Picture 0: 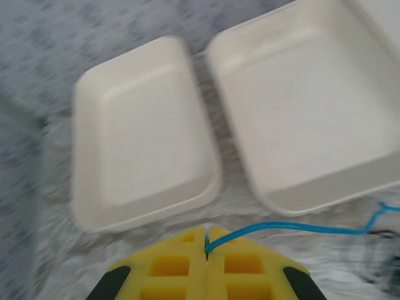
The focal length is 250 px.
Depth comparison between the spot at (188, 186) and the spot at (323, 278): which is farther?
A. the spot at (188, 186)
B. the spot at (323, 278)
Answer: A
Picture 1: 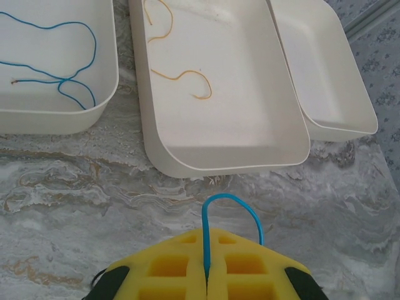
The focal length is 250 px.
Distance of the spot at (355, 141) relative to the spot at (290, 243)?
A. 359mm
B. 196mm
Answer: A
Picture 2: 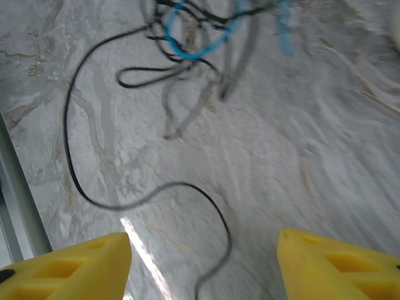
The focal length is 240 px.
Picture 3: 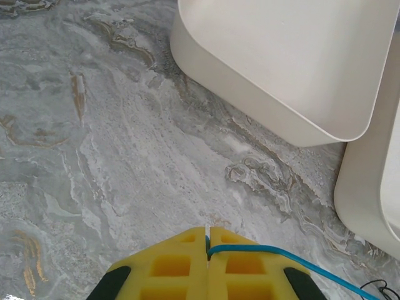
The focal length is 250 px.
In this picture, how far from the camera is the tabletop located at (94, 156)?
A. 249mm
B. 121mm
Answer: A
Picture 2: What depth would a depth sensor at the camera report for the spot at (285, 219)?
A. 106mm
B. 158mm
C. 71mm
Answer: B
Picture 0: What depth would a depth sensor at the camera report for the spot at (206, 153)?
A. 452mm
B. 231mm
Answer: A
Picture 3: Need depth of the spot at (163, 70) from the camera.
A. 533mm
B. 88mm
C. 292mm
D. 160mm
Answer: C
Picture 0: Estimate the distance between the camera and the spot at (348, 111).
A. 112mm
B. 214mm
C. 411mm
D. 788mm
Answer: C
